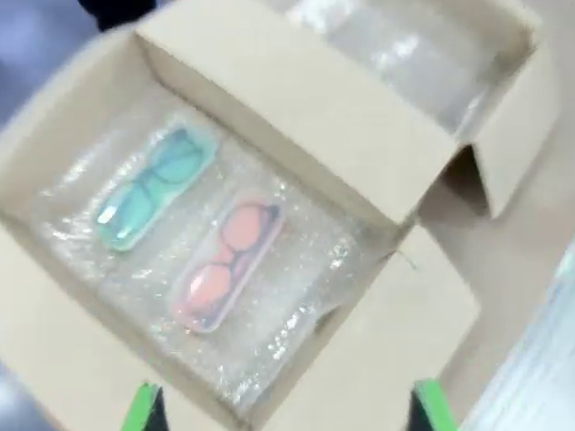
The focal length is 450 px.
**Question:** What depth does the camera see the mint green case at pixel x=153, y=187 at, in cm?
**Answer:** 46.7 cm

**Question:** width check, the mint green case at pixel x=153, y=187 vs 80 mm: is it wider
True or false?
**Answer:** false

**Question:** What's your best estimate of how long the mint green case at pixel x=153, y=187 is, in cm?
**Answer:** 16.3 cm

